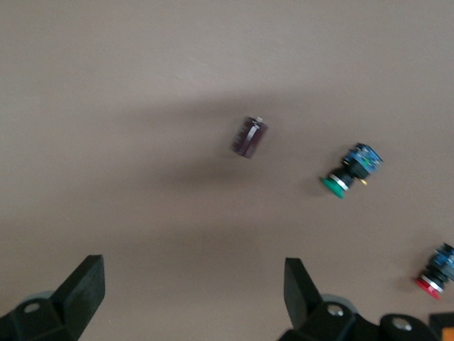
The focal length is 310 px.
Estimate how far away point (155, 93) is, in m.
0.426
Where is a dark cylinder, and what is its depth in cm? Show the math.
Pixel: (248, 137)
Endpoints: (239, 155), (259, 118)
Apparent size = √((259 - 239)² + (155 - 118)²) = 42 px
Actual size ≈ 5.7 cm
Distance from the camera = focal length × actual size / apparent size = 310 × 5.7 / 42 = 42.1 cm
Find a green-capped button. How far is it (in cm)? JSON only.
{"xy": [348, 175], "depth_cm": 42.7}
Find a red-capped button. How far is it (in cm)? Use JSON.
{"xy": [439, 272], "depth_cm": 46.3}
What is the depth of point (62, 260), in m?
0.479
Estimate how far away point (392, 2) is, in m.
0.402
